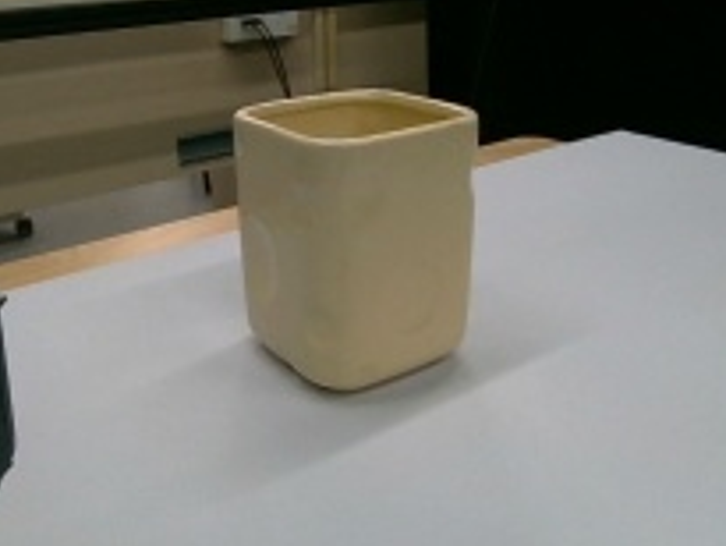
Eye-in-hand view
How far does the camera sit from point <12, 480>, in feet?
Looks like 0.9 ft.
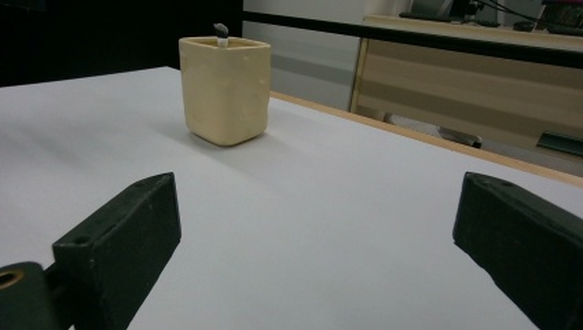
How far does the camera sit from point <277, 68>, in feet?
Looks like 5.6 ft.
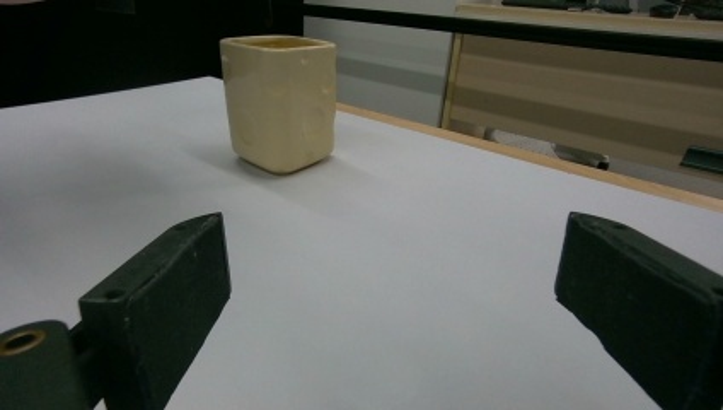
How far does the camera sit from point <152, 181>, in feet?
Looks like 1.0 ft.
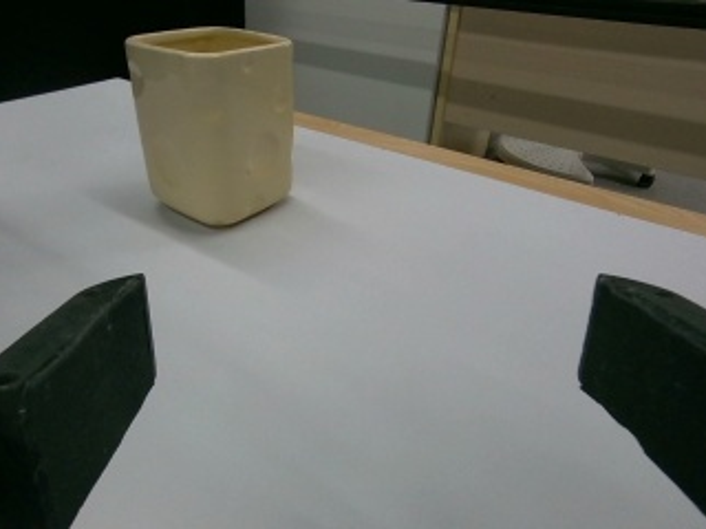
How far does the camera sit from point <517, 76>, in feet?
Looks like 4.4 ft.
